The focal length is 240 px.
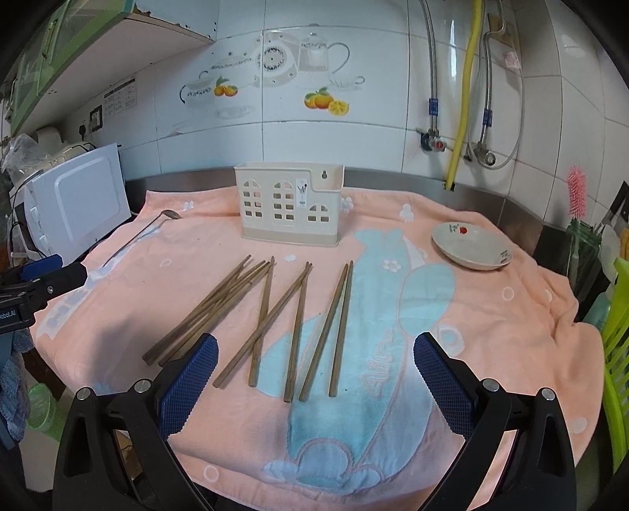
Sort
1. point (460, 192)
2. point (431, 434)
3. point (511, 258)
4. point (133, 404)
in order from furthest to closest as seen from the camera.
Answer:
point (460, 192), point (511, 258), point (431, 434), point (133, 404)

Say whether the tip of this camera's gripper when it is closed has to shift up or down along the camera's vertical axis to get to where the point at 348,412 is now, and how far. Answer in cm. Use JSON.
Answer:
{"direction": "down", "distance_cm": 9.6}

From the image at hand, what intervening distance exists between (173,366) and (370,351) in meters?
0.220

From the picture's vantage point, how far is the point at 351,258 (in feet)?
1.358

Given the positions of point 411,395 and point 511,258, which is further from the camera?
point 511,258

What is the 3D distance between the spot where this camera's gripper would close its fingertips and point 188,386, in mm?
74

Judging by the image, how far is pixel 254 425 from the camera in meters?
0.179

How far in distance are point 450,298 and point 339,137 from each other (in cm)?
40.4

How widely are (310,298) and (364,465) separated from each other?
0.730 feet

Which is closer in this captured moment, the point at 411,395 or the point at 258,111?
the point at 411,395

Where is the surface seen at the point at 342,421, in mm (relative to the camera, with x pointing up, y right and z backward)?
(-138, 26, -185)

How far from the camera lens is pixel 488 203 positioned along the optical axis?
0.485m

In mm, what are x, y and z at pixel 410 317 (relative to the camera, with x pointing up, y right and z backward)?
(-64, 126, -294)

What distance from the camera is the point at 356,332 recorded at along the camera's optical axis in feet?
0.904

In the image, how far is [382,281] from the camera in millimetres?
359

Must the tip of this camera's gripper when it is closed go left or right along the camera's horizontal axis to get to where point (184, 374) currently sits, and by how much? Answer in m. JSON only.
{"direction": "left", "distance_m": 0.047}

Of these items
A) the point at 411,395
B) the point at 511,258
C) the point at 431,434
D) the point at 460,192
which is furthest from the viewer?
the point at 460,192

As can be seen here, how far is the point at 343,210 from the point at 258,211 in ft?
0.690

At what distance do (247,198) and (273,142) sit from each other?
0.191m

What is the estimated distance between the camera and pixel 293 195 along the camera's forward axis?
1.302 ft

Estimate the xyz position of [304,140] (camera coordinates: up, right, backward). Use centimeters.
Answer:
(28.9, -2.0, -49.9)

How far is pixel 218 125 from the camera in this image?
488mm

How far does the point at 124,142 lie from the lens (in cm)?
50.9

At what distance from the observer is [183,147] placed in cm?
52.3

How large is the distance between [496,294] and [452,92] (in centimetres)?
44.4

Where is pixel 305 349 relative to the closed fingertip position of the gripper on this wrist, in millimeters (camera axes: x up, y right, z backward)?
(-54, -10, -127)

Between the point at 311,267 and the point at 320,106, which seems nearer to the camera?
the point at 311,267
